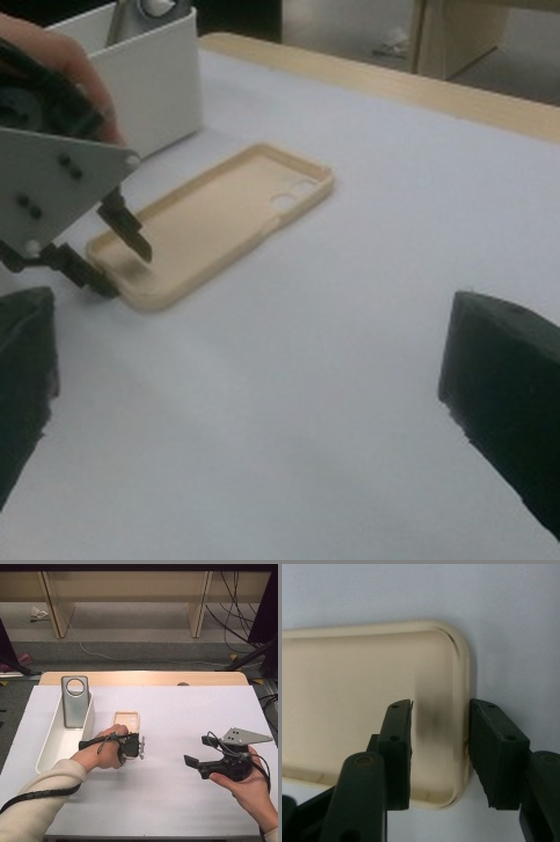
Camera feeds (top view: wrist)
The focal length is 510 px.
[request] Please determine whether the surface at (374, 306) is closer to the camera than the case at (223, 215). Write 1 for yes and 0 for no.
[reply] 1
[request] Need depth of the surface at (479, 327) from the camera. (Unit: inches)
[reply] About 3.6 in from the camera.
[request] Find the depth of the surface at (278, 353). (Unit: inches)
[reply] It's 10.3 in away.
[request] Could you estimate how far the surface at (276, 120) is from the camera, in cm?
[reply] It's roughly 43.9 cm from the lens.
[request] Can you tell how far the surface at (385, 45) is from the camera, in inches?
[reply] I'd estimate 89.3 in.
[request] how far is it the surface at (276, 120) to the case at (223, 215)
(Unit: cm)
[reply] It comes to 13.6 cm.
